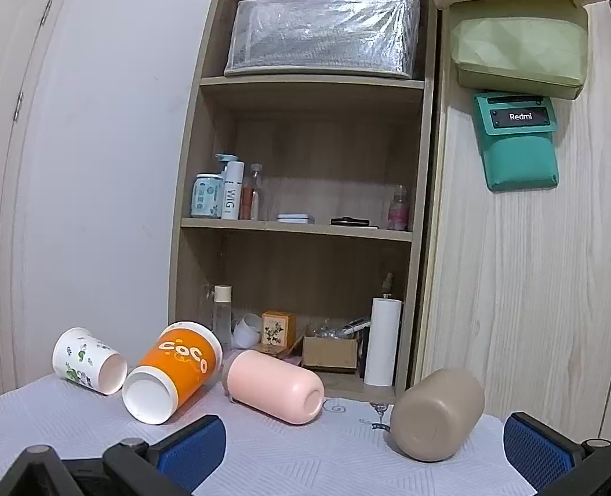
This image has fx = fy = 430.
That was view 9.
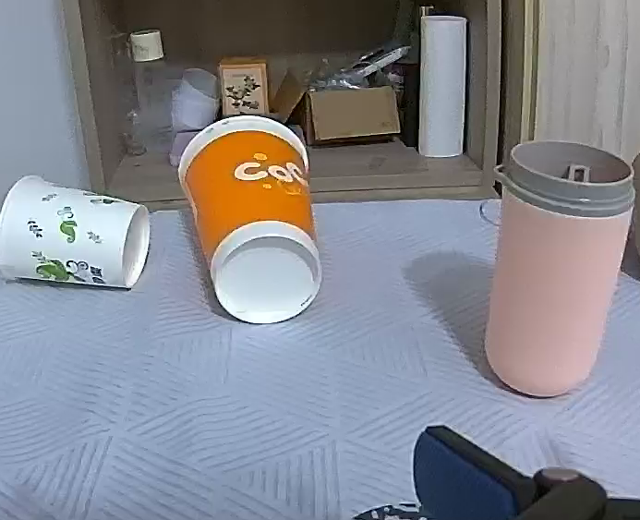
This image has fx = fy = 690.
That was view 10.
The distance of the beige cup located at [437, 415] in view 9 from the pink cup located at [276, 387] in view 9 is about 17 centimeters.
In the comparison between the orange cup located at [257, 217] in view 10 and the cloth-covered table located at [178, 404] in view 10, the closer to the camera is the cloth-covered table.
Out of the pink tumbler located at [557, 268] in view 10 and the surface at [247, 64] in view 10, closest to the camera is the pink tumbler located at [557, 268] in view 10.
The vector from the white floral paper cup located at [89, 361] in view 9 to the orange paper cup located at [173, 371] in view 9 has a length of 12 centimeters.
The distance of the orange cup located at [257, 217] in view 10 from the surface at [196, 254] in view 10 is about 10 centimeters.
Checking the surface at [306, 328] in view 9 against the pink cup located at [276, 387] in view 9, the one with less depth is the pink cup located at [276, 387] in view 9.
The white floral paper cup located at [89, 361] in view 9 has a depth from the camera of 45 centimeters.
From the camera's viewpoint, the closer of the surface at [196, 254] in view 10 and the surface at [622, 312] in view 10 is the surface at [622, 312] in view 10.
